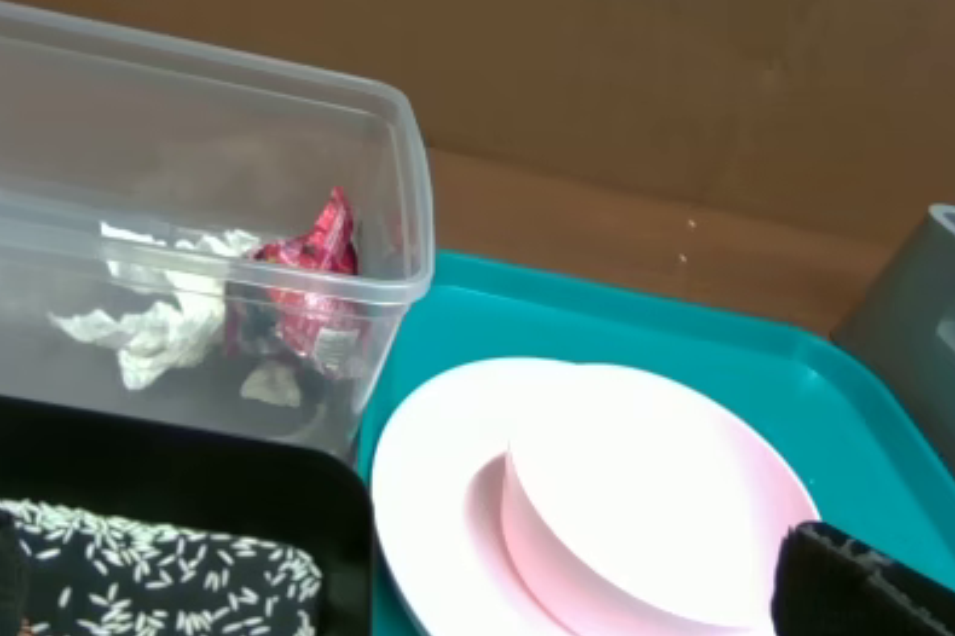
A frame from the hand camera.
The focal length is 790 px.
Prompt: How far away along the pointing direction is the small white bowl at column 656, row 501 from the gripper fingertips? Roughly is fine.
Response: 0.15 m.

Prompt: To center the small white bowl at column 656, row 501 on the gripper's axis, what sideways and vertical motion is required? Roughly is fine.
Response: Right: 0.09 m; down: 0.13 m.

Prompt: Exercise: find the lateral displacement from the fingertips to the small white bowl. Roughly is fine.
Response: Right: 0.09 m.

